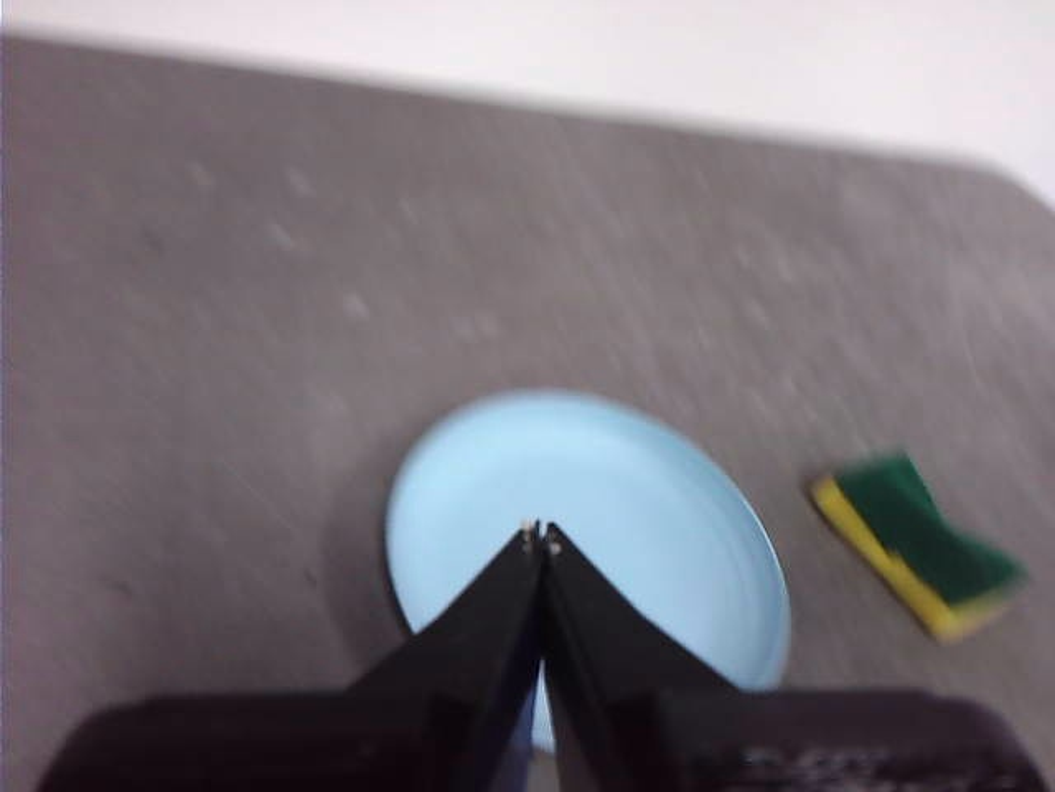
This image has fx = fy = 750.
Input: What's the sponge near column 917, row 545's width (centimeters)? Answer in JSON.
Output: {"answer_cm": 5.3}
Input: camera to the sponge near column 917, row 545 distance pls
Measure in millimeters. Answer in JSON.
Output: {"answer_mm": 433}
